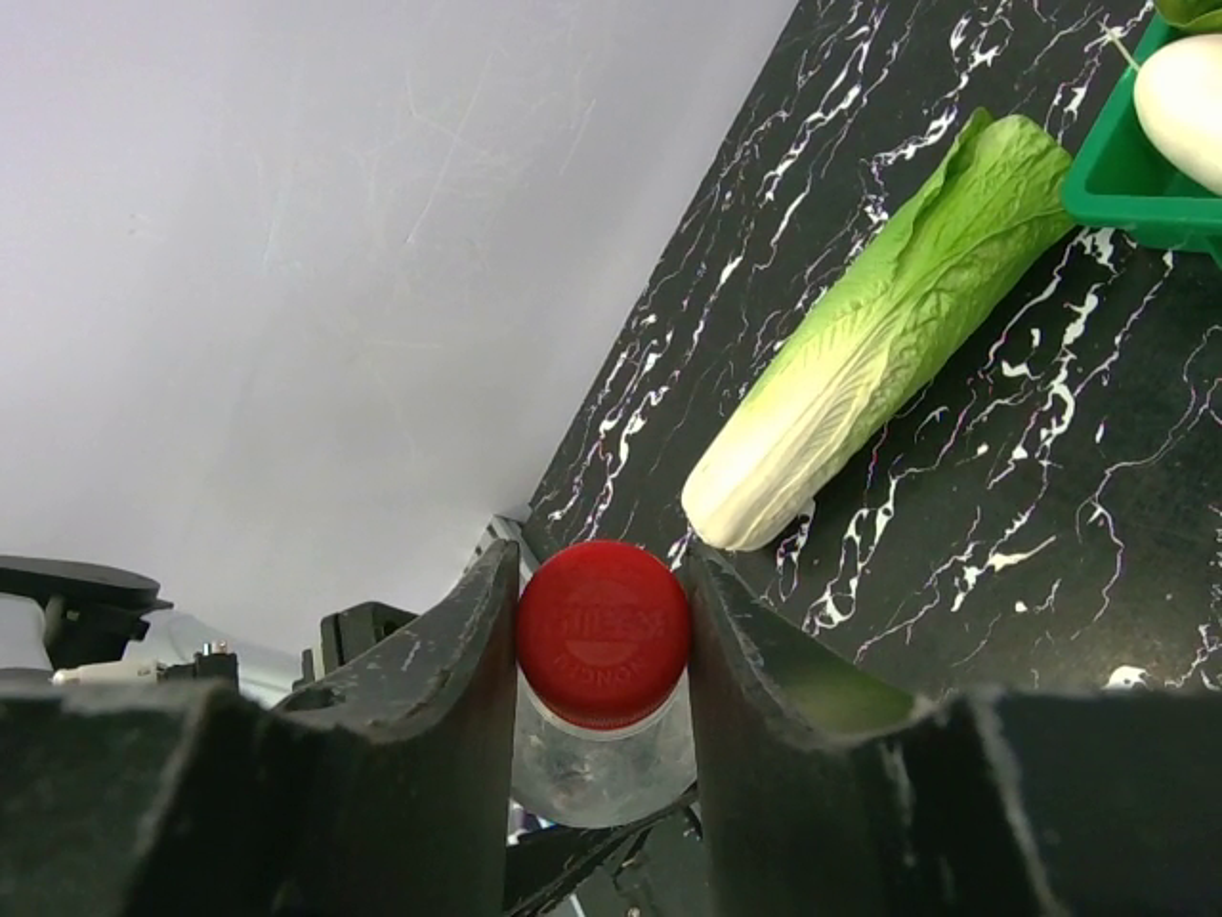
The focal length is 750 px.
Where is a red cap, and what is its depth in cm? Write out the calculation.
Pixel: (604, 619)
Edges: (603, 541), (603, 728)
Span in the image = 728 - 541 = 187 px
Actual span: about 3.2 cm
Depth = focal length * actual span / span in the image = 750 * 3.2 / 187 = 12.8 cm
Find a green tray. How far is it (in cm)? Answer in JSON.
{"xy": [1121, 186], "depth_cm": 35.5}
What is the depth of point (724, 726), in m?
0.097
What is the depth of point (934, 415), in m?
0.446
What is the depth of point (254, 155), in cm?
60.0
